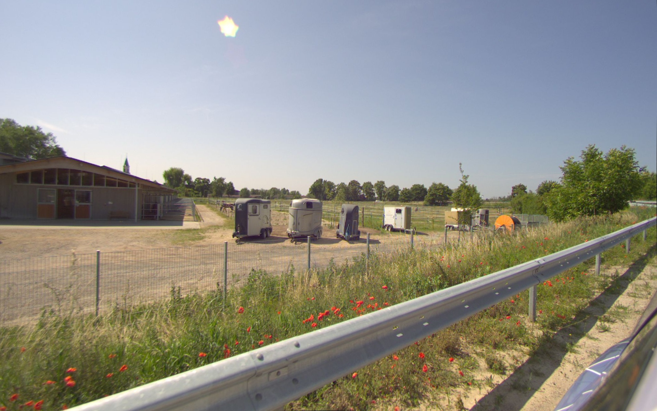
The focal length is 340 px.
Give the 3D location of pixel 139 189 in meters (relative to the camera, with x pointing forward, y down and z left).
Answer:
(33.31, -1.17, 18.15)

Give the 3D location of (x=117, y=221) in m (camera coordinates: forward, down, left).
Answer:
(31.88, 1.78, 19.43)

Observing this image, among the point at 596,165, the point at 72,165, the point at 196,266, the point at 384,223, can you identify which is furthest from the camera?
the point at 384,223

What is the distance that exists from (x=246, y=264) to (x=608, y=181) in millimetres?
19421

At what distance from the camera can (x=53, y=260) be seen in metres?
14.6

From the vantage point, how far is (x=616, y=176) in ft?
58.6

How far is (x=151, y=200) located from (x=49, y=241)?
17021mm

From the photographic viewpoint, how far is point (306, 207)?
911 inches

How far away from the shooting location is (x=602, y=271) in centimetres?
698

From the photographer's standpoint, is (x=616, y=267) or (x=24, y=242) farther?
(x=24, y=242)

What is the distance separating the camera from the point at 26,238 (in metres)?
20.8

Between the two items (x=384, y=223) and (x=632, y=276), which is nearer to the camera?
(x=632, y=276)

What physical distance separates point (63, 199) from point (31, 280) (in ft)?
92.1

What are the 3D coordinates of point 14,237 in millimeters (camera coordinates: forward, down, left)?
(20875, 2131, 19016)

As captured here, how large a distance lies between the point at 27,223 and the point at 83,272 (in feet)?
70.3

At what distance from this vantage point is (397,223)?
113 ft

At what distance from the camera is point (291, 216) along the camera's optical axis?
23333 mm

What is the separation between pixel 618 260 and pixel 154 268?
1495 cm

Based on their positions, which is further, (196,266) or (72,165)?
(72,165)

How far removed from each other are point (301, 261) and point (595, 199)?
15851mm

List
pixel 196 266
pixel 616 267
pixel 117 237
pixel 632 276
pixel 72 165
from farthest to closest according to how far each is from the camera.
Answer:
pixel 72 165 → pixel 117 237 → pixel 196 266 → pixel 616 267 → pixel 632 276

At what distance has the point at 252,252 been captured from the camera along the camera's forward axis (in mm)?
18053

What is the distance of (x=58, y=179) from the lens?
125ft
